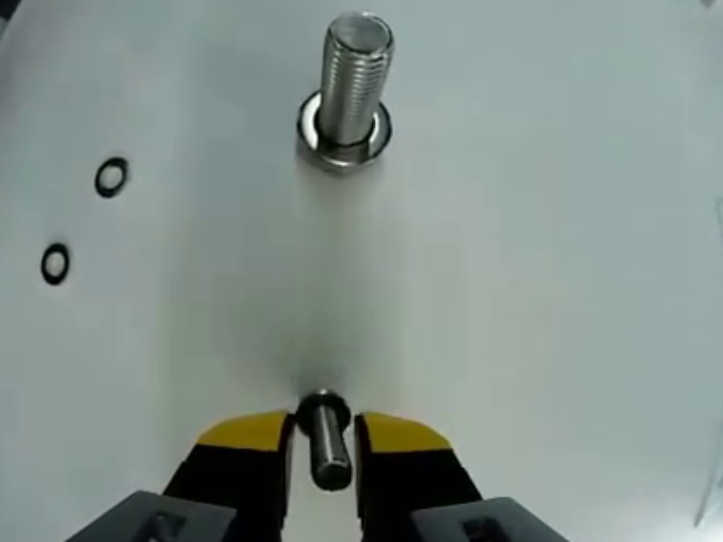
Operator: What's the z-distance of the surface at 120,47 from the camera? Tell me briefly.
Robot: Around 5 inches.
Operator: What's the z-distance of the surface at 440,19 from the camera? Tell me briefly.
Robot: Around 6 inches.
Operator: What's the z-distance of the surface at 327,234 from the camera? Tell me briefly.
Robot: Around 5 inches.
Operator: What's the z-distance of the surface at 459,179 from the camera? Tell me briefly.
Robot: Around 6 inches.
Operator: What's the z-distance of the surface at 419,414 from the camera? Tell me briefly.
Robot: Around 5 inches.
